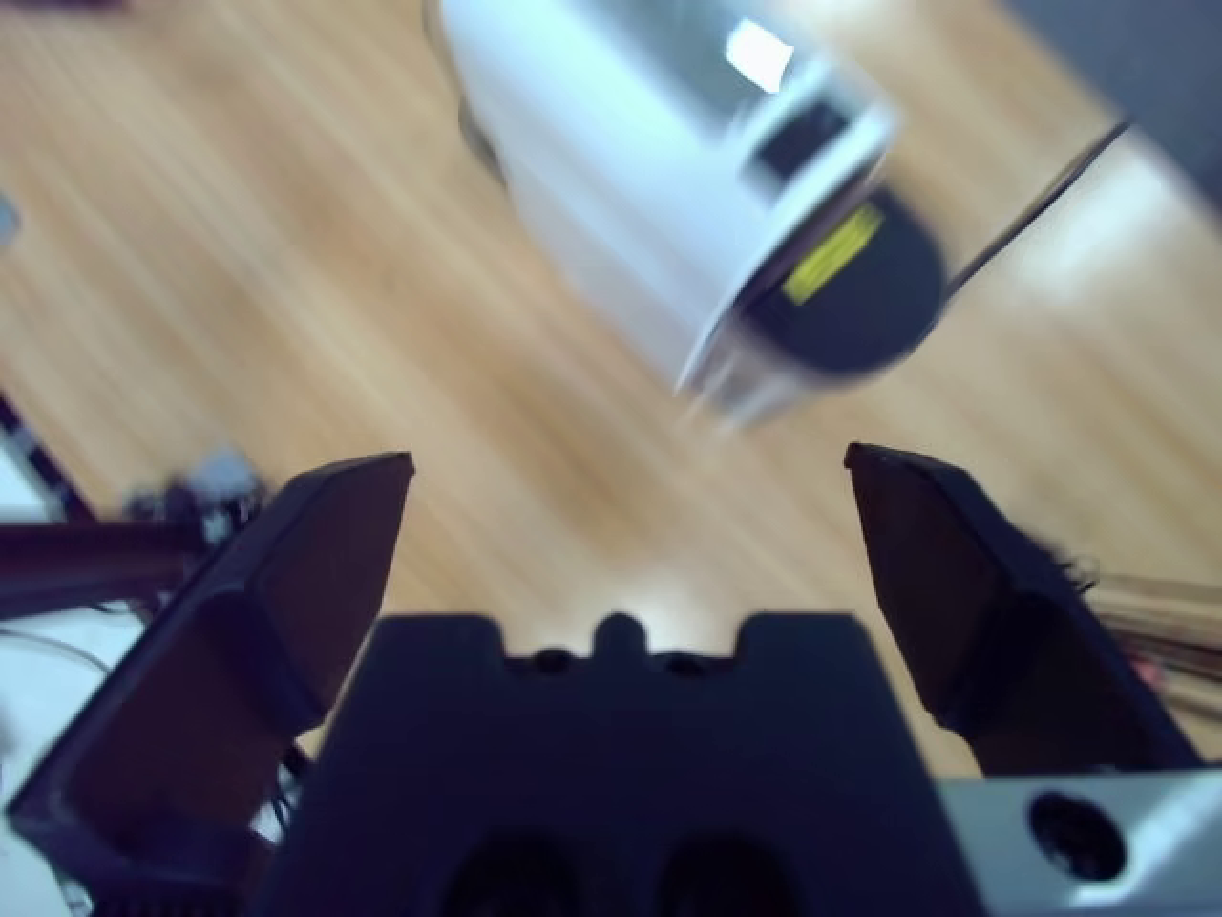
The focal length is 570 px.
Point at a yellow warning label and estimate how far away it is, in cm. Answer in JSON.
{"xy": [842, 247], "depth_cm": 26.1}
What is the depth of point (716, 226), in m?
0.23
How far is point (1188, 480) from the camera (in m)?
0.43
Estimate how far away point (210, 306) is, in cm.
42.1
